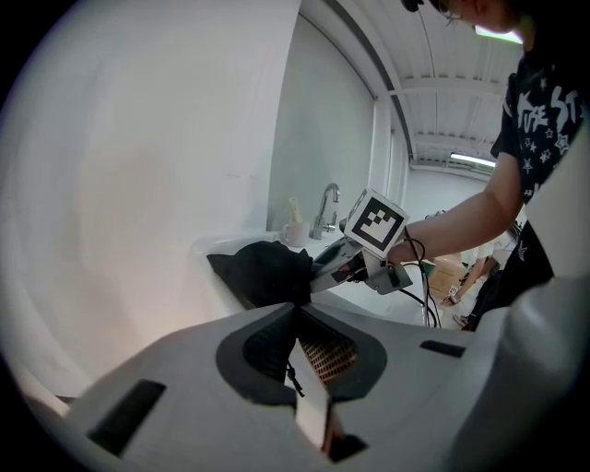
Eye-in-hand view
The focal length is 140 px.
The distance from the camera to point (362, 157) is 1.4 m.
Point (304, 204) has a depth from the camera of 0.8 m.
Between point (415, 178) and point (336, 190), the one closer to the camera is point (336, 190).
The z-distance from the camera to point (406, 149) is 2.6 m.
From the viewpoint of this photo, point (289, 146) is 0.6 m away.
